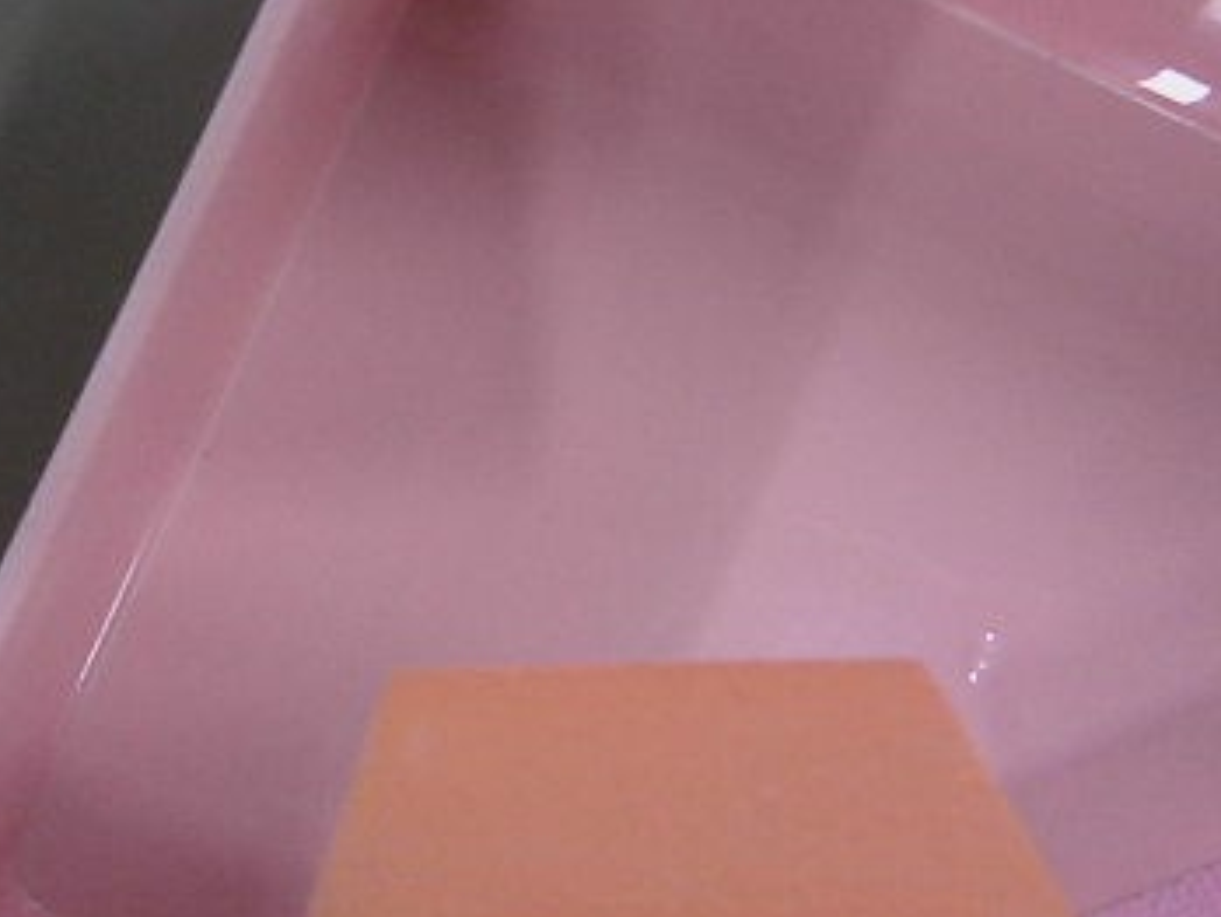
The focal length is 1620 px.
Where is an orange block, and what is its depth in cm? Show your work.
Position in the image: (634, 859)
Edge pixels: (330, 861), (1037, 861)
Size in the image = 1037 - 330 = 707 px
True size ~ 5.2 cm
Distance from the camera = focal length * true size / size in the image = 1620 * 5.2 / 707 = 11.9 cm
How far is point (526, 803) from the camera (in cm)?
12.7
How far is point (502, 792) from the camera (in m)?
0.13
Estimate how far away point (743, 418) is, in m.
0.32
